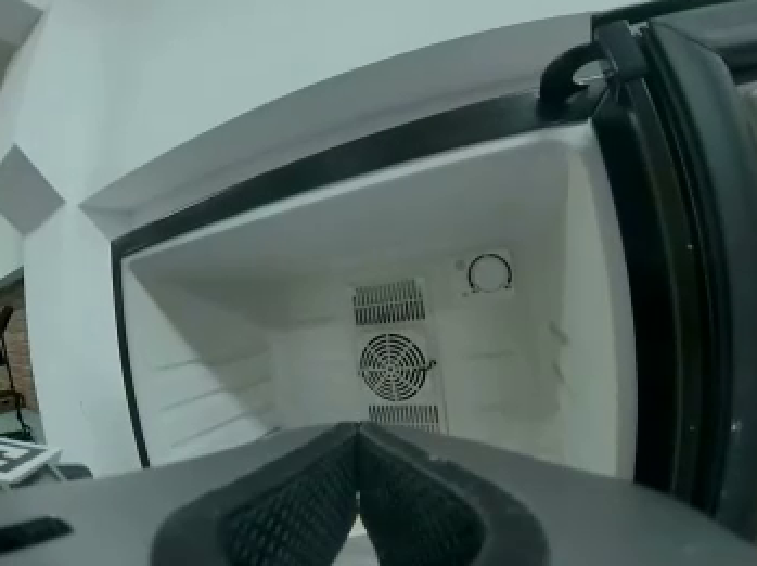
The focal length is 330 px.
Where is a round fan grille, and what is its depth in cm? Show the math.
Location: (395, 365)
Edge pixels: (369, 342), (418, 391)
Apparent span = √((418 − 369)² + (391 − 342)²) = 69 px
Real span ≈ 8.0 cm
Depth = focal length × real span ÷ apparent span = 330 × 8.0 ÷ 69 = 38.3 cm
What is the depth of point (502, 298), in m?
0.320
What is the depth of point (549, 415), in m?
0.290
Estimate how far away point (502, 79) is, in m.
0.468
